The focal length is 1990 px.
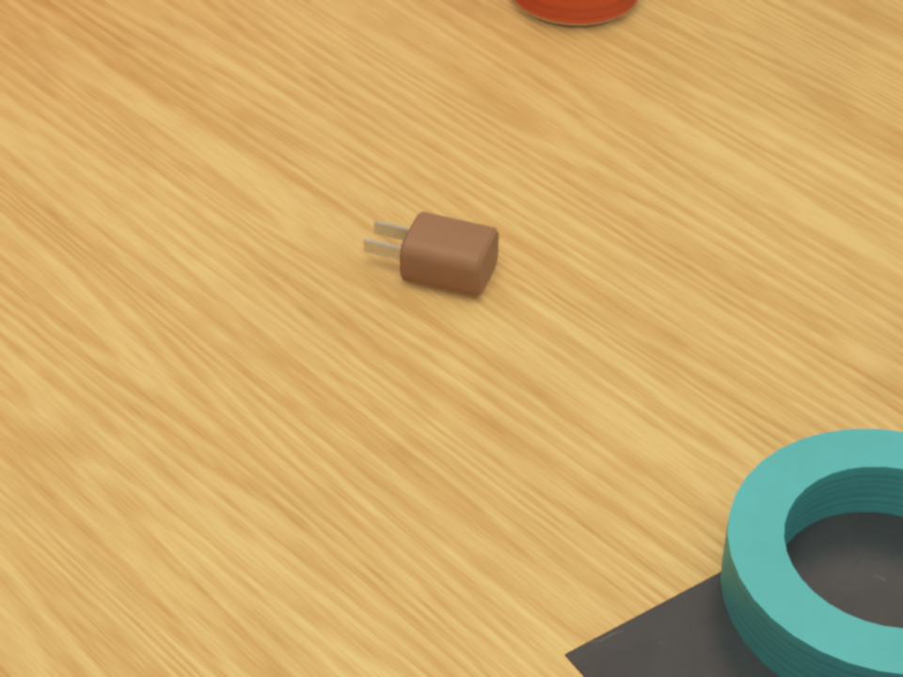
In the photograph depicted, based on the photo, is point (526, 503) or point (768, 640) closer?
point (768, 640)

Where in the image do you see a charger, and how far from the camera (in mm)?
[440, 252], 817 mm

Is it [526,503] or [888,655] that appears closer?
[888,655]

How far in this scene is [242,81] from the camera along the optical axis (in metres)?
0.943

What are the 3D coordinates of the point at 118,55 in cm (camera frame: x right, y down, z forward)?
(-16.0, -13.6, 95.7)

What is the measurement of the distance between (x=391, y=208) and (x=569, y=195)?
7.9 cm

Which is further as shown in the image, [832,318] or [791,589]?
[832,318]

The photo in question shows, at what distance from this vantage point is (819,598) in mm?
677

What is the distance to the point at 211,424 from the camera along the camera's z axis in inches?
30.35

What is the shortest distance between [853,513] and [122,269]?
1.045 feet

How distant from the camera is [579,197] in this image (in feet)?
2.888

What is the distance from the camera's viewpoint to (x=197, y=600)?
70.5 centimetres

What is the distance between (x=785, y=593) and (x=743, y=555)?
0.84 inches

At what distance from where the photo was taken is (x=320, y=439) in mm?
766

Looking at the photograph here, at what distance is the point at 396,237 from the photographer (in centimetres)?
84.3

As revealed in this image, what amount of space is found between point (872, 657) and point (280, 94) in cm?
41.6

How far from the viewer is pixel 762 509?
0.708 meters

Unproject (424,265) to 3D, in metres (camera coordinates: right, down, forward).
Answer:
(-0.011, -0.030, 0.821)
